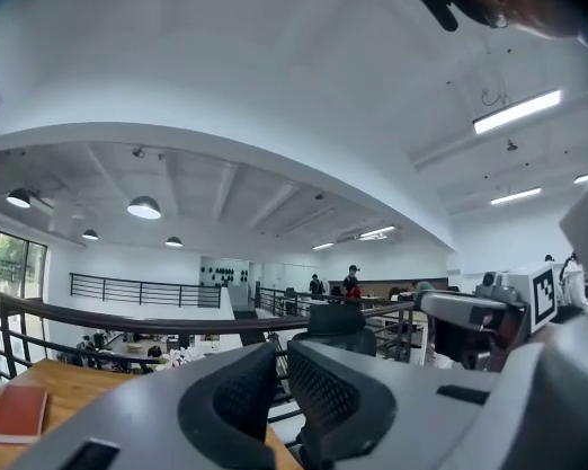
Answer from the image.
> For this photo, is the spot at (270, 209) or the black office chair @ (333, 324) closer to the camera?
the black office chair @ (333, 324)
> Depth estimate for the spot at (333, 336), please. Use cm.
78.8 cm
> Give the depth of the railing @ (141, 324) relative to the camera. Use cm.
58.4 cm
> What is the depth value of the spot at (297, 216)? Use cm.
512.5 cm
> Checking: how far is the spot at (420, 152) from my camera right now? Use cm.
259.7 cm
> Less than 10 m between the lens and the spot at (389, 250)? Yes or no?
yes
